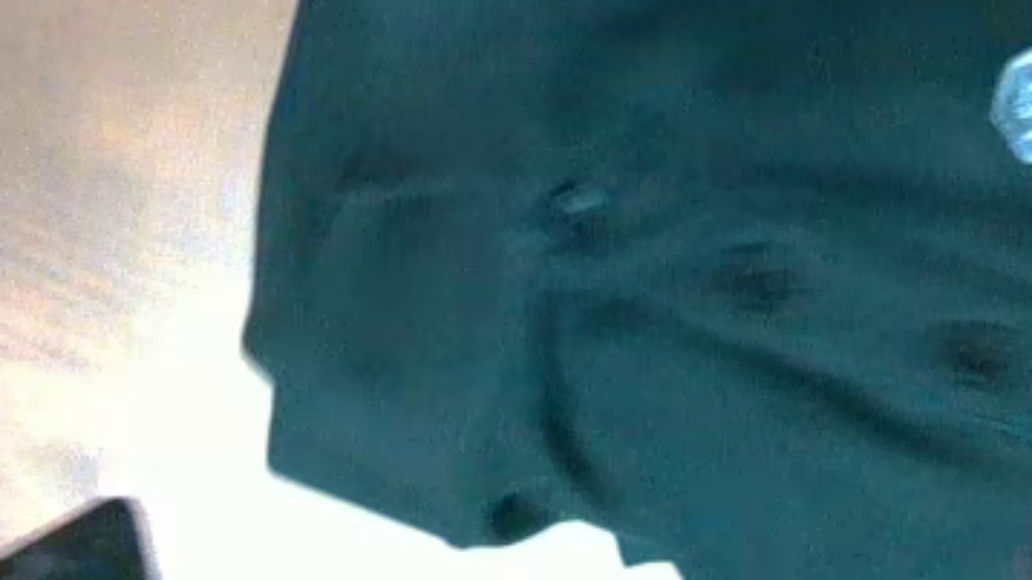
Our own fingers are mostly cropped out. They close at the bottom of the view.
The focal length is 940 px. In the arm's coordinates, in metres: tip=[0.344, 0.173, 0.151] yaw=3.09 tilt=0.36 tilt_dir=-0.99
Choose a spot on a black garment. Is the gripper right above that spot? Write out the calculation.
Black garment: pixel (690, 301)
Going straight down, the gripper lands at: (695, 317)
Error right in the image: about -0.001 m
Error up in the image: about 0.003 m
Image right, in the arm's axes = (cos(yaw), sin(yaw)) = (cos(3.09), sin(3.09)) = (-0.999, 0.052)
Image up, in the arm's axes = (-sin(yaw), cos(yaw)) = (-0.052, -0.999)
Move = error right * image right + error up * image up = -0.001 * (-0.999, 0.052) + 0.003 * (-0.052, -0.999) = (0.001, -0.003) m
Target = tip + move = (0.344, 0.173) + (0.001, -0.003) = (0.345, 0.170) m
Distance to move = sqrt(0.001^2 + (-0.003)^2) = 0.003 m
Lined up (within 0.02 m)? 0.003 < 0.02, so yes
